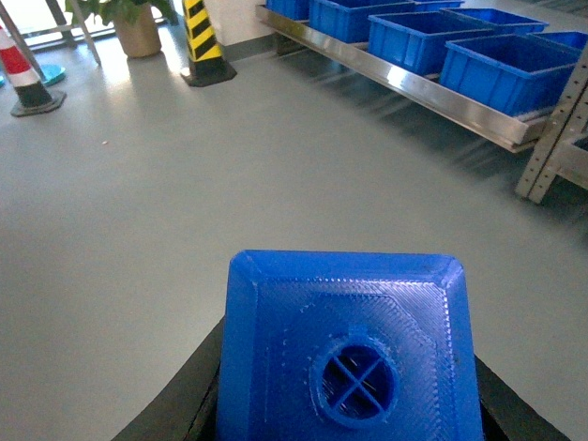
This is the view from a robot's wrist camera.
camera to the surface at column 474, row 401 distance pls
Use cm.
6.2 cm
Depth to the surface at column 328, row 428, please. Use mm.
62 mm
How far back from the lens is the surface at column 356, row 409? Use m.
0.063 m
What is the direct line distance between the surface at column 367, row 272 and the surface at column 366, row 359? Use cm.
1.5 cm
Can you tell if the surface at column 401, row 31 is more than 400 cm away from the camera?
no
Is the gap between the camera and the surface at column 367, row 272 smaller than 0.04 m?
no
